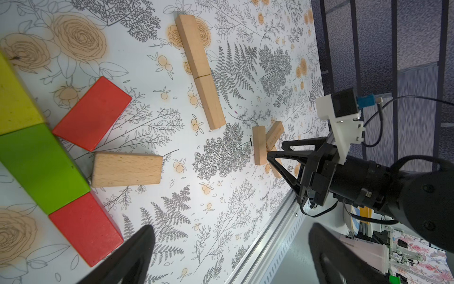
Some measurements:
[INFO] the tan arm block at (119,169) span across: 3.0 centimetres
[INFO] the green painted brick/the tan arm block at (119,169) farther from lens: The tan arm block
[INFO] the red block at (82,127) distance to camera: 13.5 centimetres
